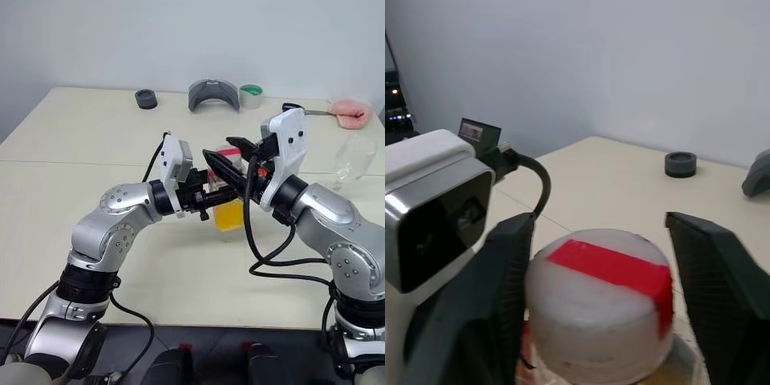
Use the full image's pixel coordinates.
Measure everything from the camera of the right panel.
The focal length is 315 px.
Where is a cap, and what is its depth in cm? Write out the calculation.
Position in the image: (598, 304)
Edges: (527, 306), (673, 306)
Size in the image = 673 - 527 = 146 px
True size ~ 3.7 cm
Distance = focal length * true size / size in the image = 315 * 3.7 / 146 = 8.0 cm
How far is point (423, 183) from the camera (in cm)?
9.7
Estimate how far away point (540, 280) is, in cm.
8.3
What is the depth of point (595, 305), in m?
0.07
